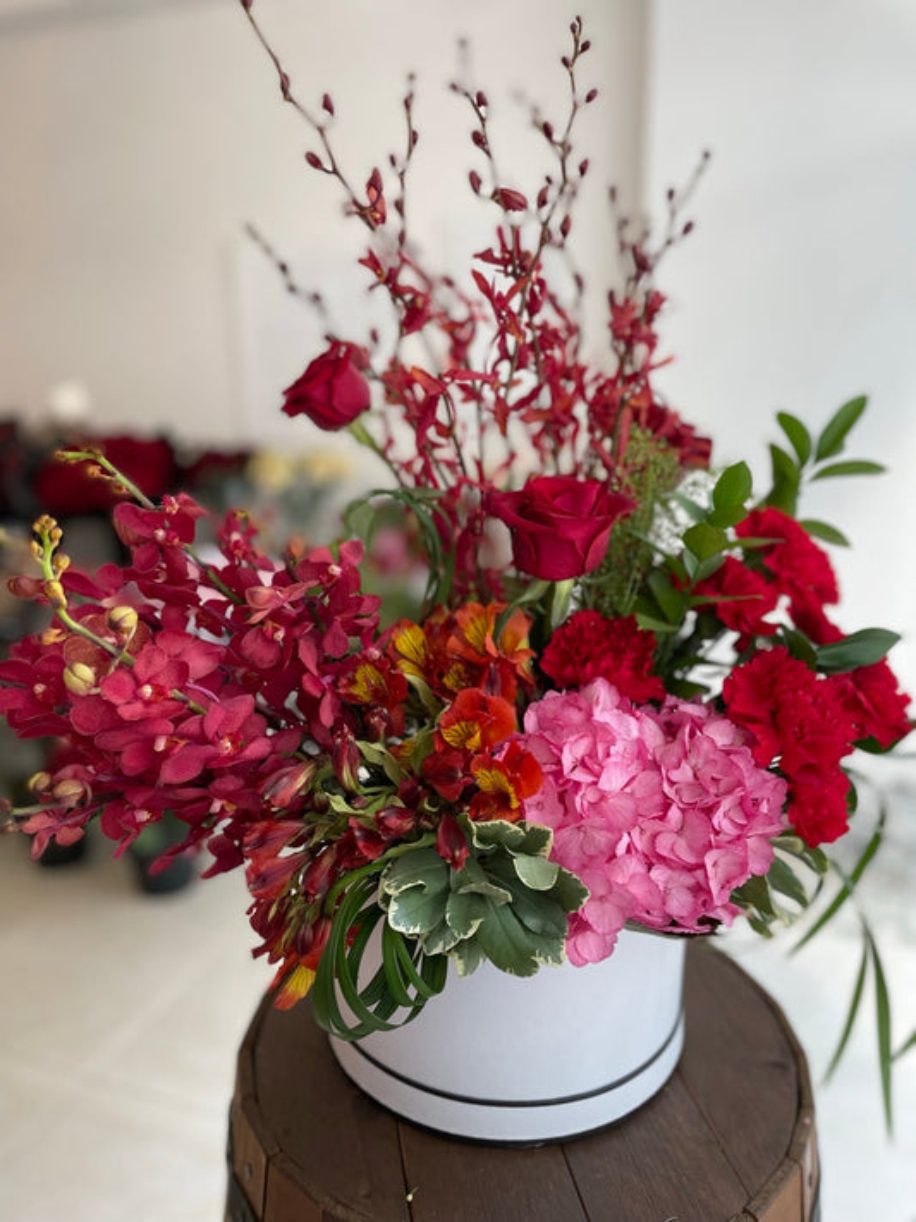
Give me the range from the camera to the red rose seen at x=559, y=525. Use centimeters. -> 65.2
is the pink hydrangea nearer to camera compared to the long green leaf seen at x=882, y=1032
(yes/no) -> Yes
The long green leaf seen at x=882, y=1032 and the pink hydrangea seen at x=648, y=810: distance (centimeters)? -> 24.1
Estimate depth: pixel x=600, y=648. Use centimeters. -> 70.9
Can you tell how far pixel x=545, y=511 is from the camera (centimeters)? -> 65.6
